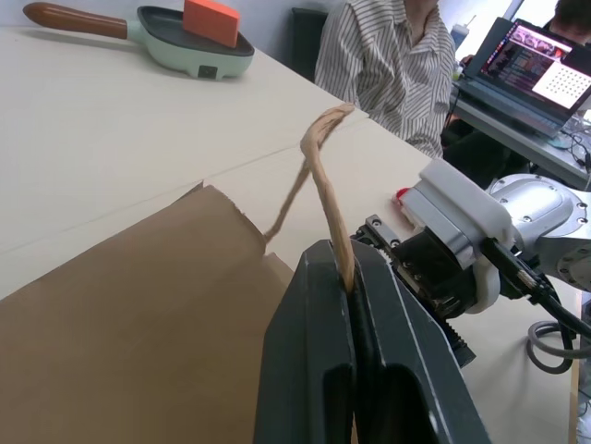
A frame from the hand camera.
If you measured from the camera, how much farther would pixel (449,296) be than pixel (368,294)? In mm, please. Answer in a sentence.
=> The additional distance from the camera to pixel (449,296), beyond pixel (368,294), is 133 millimeters.
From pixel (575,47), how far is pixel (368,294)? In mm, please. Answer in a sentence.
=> The distance separating pixel (575,47) and pixel (368,294) is roughly 1490 millimeters.
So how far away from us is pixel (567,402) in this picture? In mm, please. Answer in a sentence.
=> Pixel (567,402) is at a depth of 311 millimeters.
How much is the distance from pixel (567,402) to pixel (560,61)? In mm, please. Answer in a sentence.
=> Going straight from pixel (567,402) to pixel (560,61) covers 1257 millimeters.
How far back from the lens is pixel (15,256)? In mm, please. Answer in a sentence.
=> In this image, the depth of pixel (15,256) is roughly 256 millimeters.
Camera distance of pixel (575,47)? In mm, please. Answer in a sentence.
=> Looking through the camera, pixel (575,47) is about 1123 millimeters away.
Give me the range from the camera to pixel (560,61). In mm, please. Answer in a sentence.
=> Along the camera's viewing axis, pixel (560,61) is 1156 millimeters out.
